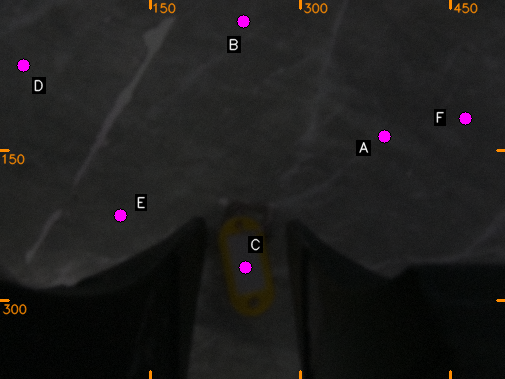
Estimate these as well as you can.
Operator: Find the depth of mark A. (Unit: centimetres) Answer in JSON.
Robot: {"value_cm": 16.1}
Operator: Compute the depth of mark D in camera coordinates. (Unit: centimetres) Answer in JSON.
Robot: {"value_cm": 15.4}
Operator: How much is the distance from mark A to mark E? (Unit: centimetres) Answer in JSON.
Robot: {"value_cm": 14.0}
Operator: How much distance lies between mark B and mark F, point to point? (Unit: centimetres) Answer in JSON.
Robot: {"value_cm": 12.8}
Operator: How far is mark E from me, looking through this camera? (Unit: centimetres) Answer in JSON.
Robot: {"value_cm": 15.3}
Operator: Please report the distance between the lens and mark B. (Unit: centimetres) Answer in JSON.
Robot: {"value_cm": 16.1}
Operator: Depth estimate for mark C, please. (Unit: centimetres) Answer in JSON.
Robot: {"value_cm": 14.9}
